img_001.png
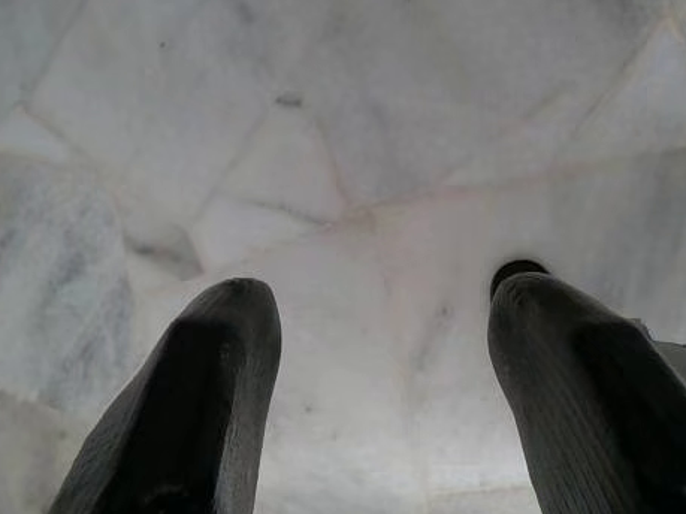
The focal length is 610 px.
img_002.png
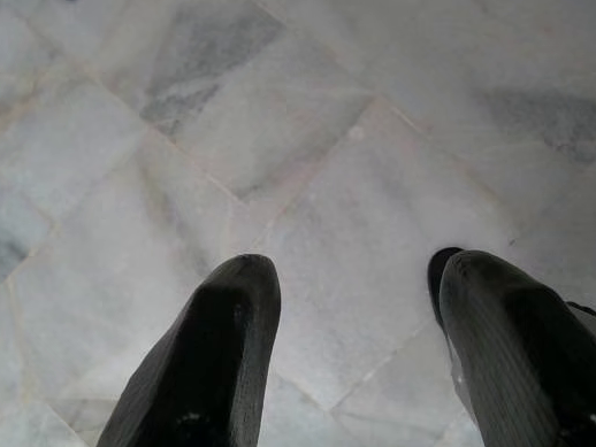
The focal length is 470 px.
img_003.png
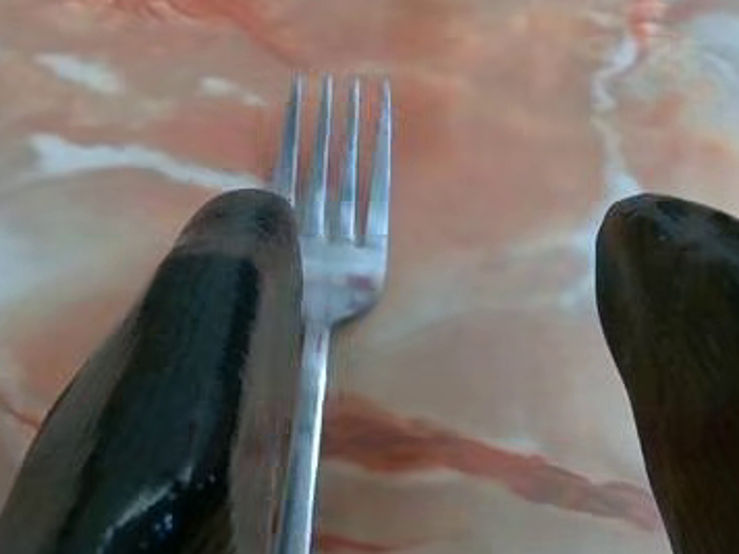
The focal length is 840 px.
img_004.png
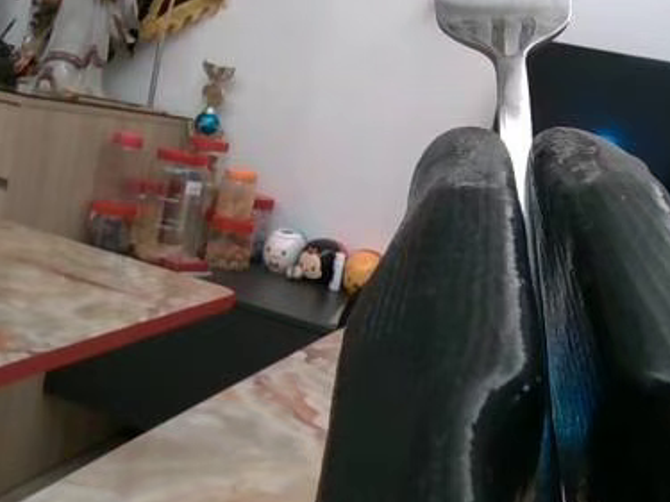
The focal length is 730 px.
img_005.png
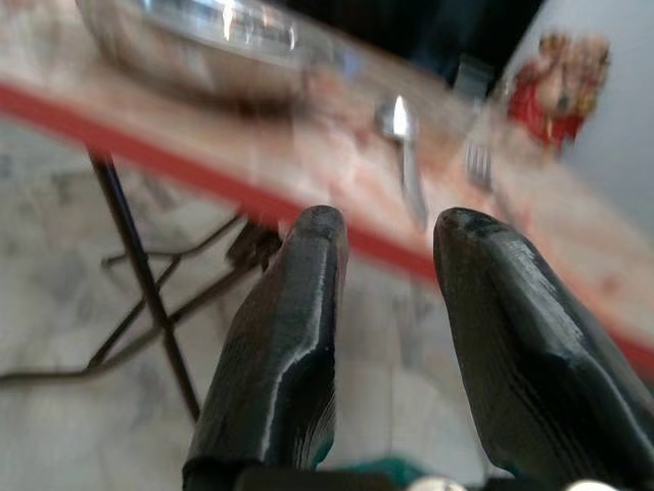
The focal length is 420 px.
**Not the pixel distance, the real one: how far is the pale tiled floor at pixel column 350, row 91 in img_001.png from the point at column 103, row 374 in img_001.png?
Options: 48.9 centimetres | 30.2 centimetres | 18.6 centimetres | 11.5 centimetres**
48.9 centimetres

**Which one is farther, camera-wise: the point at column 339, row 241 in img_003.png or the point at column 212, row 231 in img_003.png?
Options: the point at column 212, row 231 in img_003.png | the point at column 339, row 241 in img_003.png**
the point at column 339, row 241 in img_003.png

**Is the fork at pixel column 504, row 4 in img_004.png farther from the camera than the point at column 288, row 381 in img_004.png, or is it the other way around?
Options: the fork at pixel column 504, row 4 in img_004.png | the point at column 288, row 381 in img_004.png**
the point at column 288, row 381 in img_004.png

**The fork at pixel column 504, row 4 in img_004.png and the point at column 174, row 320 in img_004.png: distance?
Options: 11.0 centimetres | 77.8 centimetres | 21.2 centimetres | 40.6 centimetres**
77.8 centimetres

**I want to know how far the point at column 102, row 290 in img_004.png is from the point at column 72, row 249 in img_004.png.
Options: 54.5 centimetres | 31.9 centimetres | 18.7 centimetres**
18.7 centimetres

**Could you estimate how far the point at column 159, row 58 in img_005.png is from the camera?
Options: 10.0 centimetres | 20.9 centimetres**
20.9 centimetres

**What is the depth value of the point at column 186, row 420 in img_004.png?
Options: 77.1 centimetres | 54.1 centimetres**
54.1 centimetres

